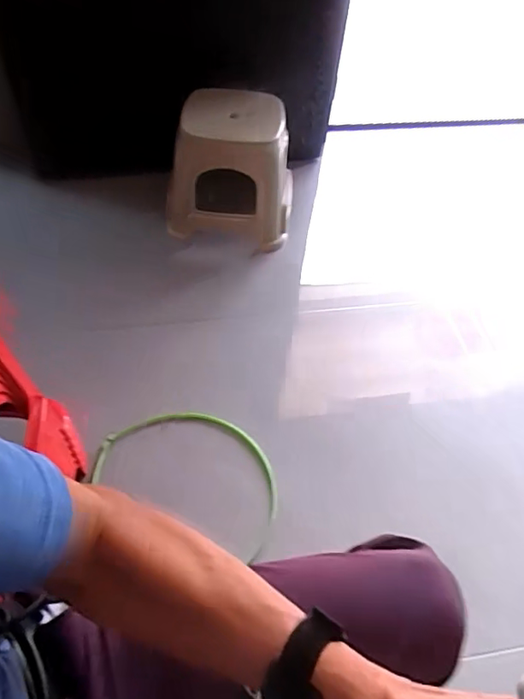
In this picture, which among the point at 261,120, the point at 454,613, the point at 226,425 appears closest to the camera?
the point at 454,613

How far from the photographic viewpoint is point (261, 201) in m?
1.316

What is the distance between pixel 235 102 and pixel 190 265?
440 millimetres

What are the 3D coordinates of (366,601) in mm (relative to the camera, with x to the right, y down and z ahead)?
(96, 232, 514)

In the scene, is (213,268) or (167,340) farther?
(213,268)

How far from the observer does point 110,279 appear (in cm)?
159.1

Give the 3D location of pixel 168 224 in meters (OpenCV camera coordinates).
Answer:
(-0.255, -0.343, 1.430)

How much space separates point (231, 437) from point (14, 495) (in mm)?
803

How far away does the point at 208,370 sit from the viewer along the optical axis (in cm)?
133.0

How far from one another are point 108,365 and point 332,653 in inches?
44.44

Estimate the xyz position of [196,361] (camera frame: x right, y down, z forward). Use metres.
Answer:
(-0.165, 0.027, 1.328)

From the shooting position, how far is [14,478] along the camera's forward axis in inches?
11.97

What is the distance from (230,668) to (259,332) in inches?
37.08

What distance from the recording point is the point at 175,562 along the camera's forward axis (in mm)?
365

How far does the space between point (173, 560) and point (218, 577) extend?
32 millimetres

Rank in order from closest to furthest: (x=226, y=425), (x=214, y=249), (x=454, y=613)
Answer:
1. (x=454, y=613)
2. (x=226, y=425)
3. (x=214, y=249)

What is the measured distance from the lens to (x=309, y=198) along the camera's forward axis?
1800mm

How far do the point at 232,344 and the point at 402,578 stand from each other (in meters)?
0.837

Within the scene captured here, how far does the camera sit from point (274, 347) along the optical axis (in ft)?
4.181

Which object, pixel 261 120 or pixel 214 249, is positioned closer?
pixel 261 120

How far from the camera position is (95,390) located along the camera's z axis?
138.9 cm

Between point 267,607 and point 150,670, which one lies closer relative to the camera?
point 267,607

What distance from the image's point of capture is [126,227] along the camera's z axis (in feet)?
4.982
